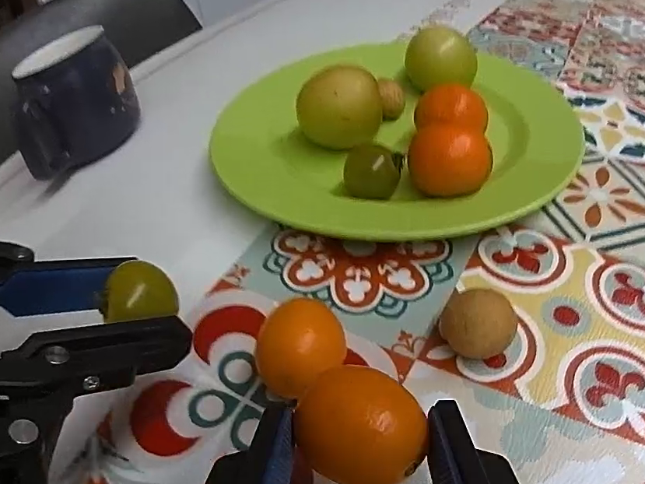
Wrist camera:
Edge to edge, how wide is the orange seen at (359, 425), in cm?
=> 3.2 centimeters
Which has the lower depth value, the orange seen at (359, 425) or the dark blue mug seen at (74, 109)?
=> the orange
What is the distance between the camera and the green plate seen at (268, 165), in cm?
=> 25.4 centimeters
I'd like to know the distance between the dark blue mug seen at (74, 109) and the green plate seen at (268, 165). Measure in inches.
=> 6.2 inches
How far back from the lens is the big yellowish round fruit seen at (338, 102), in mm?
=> 239 millimeters
